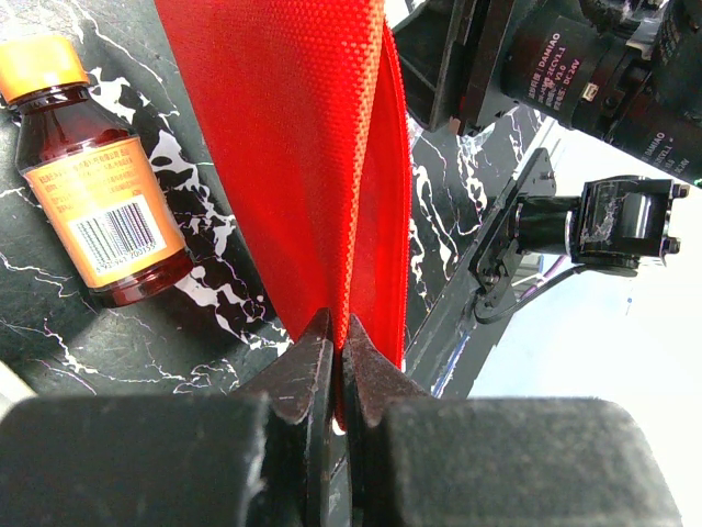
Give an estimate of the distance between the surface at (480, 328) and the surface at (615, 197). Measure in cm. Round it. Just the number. 17
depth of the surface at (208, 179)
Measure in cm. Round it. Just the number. 23
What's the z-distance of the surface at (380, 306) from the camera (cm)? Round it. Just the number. 16
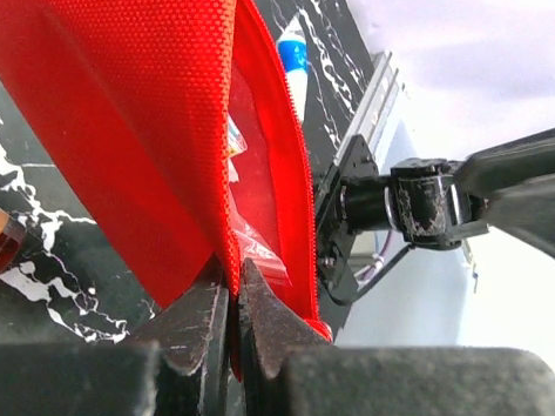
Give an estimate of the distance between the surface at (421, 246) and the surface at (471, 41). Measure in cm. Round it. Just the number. 35
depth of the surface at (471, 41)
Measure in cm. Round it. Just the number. 66
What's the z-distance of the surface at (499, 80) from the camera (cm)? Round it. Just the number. 69
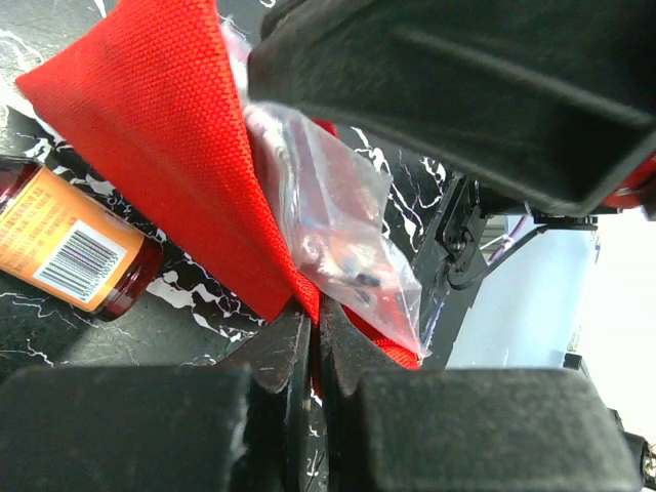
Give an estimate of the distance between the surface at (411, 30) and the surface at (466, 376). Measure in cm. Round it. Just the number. 7
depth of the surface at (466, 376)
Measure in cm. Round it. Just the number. 3
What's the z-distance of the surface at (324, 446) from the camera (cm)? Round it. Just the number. 31
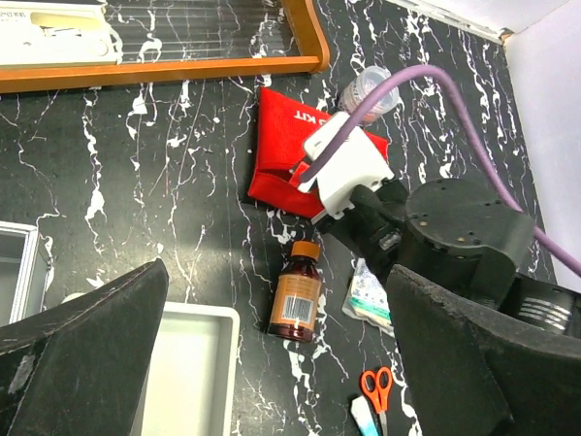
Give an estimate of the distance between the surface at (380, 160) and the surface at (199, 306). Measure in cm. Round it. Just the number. 19
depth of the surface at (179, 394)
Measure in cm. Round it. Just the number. 33
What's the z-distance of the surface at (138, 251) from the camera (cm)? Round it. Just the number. 34
